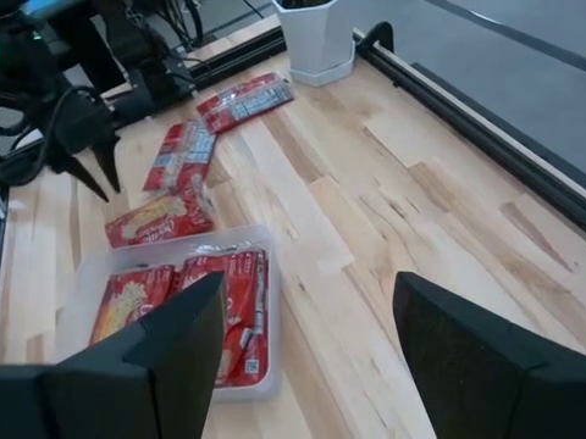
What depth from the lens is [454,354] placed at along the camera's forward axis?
0.07m

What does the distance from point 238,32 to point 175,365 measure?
996 mm

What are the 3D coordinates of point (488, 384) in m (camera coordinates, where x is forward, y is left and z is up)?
(0.066, -0.032, -0.027)

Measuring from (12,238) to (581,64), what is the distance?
251.2 cm

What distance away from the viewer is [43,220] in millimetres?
664

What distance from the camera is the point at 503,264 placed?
0.44 meters

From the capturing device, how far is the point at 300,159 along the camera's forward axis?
2.027 feet

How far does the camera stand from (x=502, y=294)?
1.374 feet

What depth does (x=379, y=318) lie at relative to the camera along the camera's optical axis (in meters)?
0.43

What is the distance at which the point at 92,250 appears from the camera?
59.0 centimetres

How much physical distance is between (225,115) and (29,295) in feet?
1.42

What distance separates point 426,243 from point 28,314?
546mm

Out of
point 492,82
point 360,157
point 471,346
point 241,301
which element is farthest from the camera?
point 492,82

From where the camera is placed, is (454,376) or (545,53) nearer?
(454,376)

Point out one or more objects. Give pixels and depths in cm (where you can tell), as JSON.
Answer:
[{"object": "cactus", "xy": [319, 43], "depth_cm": 66.3}, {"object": "clear shallow bin", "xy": [77, 320]}]

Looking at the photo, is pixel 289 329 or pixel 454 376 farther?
pixel 289 329

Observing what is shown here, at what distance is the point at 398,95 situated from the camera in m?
0.66

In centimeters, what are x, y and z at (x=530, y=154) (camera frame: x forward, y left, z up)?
(50.3, -29.4, 8.1)
